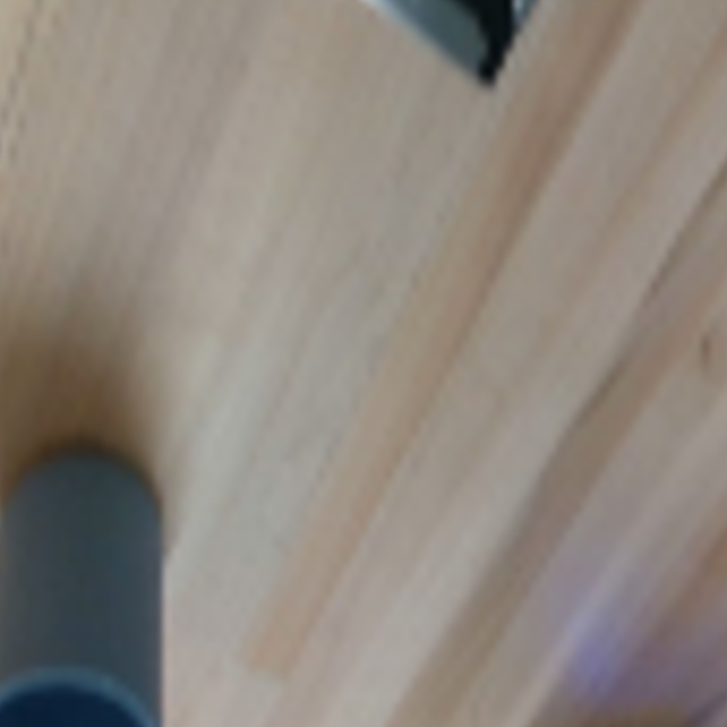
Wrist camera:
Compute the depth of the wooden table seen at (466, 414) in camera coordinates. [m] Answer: approx. 0.500 m
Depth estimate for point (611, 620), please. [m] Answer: approx. 0.576 m
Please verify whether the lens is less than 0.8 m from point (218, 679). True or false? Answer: true
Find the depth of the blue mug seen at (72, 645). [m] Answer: approx. 0.417 m
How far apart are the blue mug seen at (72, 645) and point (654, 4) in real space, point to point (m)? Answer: approx. 0.297 m
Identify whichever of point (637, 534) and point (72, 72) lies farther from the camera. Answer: point (637, 534)
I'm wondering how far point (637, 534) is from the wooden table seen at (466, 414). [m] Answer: approx. 0.117 m
